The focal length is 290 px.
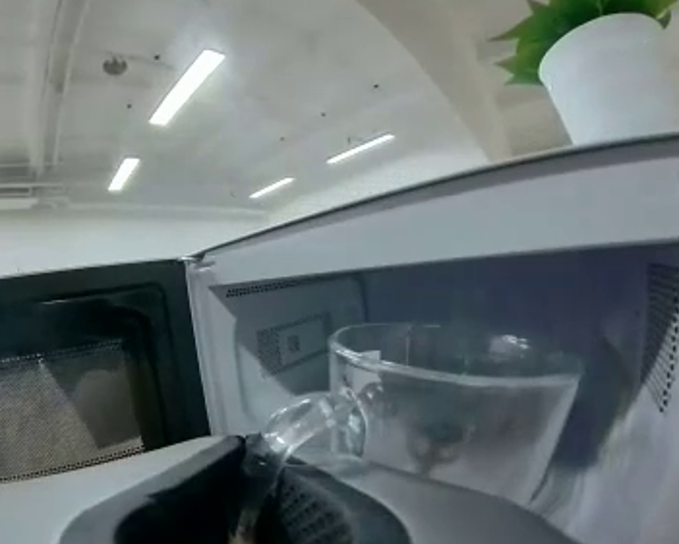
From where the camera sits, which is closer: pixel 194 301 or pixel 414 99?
pixel 194 301

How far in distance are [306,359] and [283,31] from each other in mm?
3839

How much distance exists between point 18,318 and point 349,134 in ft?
19.447

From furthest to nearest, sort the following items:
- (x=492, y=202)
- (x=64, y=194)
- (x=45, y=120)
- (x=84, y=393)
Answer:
(x=64, y=194) > (x=45, y=120) > (x=84, y=393) > (x=492, y=202)

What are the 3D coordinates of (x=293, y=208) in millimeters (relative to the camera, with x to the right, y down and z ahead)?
(-1035, -1498, 6780)

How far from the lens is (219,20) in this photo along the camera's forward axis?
2.427 m

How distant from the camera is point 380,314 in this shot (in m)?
0.444

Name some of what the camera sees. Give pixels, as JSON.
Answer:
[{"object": "clear glass cup", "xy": [472, 405]}]

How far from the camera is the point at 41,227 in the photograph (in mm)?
3570

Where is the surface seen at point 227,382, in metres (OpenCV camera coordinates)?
(-0.102, 0.105, 0.251)

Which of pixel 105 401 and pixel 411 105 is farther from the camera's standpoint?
pixel 411 105

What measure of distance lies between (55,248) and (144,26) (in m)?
4.214

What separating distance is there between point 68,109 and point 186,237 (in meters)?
3.474

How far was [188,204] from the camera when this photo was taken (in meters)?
5.784

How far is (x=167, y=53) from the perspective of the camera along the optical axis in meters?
2.573

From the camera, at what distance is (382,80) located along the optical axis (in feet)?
13.836

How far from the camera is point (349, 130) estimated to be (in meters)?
5.425

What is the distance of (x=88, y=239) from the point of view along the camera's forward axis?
13.828ft
